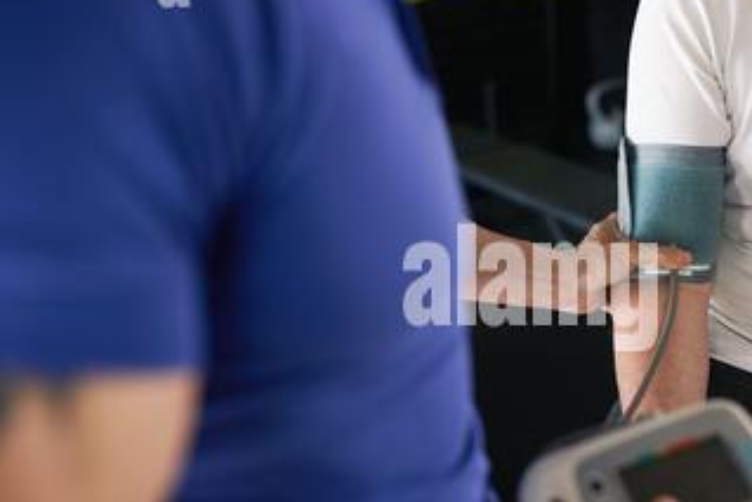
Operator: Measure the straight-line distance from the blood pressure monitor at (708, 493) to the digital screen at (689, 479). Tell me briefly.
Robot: Around 1.2 centimetres, point to point.
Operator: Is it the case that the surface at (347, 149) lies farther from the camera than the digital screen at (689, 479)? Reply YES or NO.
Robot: NO
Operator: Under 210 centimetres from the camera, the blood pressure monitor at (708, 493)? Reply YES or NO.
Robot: YES
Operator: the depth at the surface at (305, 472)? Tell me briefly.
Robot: Around 77.6 centimetres.
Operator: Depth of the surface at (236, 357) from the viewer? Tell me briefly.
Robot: Around 74.5 centimetres.
